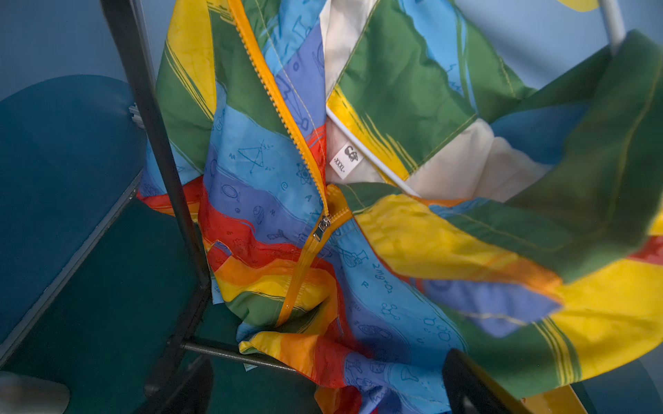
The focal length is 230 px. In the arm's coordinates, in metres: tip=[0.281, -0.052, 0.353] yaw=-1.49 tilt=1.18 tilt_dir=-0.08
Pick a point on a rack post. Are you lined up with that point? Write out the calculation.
Rack post: pixel (158, 143)
Where the gripper would land, going straight down: (246, 404)
Error right in the picture ≈ -0.131 m
Error up in the picture ≈ 0.153 m
Picture right, in the arm's axes = (cos(yaw), sin(yaw)) = (cos(-1.49), sin(-1.49)) = (0.081, -0.997)
Picture up, in the arm's axes = (-sin(yaw), cos(yaw)) = (0.997, 0.081)
Move = error right × picture right + error up × picture up = -0.131 × (0.081, -0.997) + 0.153 × (0.997, 0.081) = (0.142, 0.143) m
New position = tip + move = (0.281, -0.052) + (0.142, 0.143) = (0.423, 0.091) m
Length of the move = √(0.142² + 0.143²) = 0.202 m
Lined up (within 0.02 m)? 0.202 ≥ 0.02, so no
